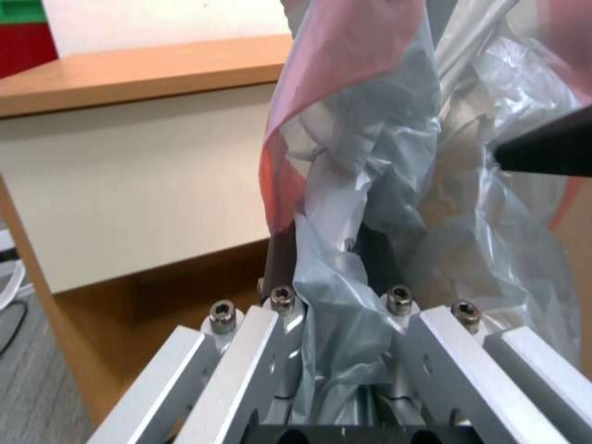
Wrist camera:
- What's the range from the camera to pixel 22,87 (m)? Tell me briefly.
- The depth of pixel 22,87 is 0.271 m.
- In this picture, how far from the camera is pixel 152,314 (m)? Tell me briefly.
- The estimated depth of pixel 152,314 from the camera is 0.611 m.
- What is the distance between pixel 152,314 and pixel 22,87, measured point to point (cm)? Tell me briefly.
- The straight-line distance between pixel 152,314 and pixel 22,87 is 41.4 cm.
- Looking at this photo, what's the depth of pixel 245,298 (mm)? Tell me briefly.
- The camera is separated from pixel 245,298 by 636 mm.
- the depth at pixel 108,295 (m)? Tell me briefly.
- Measured from the camera, pixel 108,295 is 0.494 m away.
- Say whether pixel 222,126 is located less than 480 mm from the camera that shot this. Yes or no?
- yes
